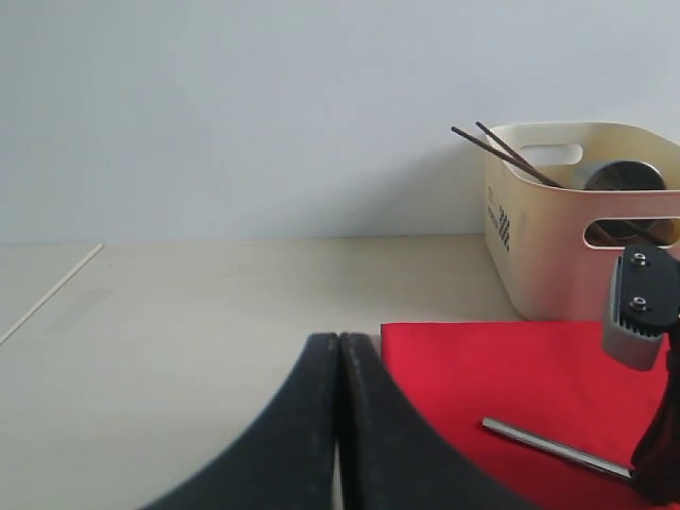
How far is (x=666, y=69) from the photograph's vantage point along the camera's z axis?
574 mm

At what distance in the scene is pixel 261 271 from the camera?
2.017 feet

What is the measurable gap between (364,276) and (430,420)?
0.797 ft

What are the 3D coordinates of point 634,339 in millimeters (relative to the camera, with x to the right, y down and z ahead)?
(130, 47, 232)

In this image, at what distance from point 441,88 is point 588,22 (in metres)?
0.161

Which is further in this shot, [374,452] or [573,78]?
[573,78]

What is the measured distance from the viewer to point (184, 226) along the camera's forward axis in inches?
26.97

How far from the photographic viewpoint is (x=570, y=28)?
0.557 m

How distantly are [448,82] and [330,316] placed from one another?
0.291 meters

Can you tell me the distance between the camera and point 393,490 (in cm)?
6.2

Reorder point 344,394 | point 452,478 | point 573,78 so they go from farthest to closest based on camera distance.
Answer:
1. point 573,78
2. point 344,394
3. point 452,478

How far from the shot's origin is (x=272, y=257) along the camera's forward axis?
64.8 cm

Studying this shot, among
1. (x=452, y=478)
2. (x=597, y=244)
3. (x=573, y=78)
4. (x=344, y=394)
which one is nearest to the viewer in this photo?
(x=452, y=478)

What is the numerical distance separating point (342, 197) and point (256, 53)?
196mm

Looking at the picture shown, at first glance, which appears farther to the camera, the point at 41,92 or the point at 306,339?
the point at 41,92

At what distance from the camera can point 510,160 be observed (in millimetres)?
492

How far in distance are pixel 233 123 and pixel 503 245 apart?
335mm

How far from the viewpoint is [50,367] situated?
472 mm

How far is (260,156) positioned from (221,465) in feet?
1.925

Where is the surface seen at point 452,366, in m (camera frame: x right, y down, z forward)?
(0.090, 0.106, 0.412)

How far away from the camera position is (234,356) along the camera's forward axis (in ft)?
1.547

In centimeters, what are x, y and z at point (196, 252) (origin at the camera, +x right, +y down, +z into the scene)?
(-18.2, 2.7, 67.1)

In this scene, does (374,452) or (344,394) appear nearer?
(374,452)
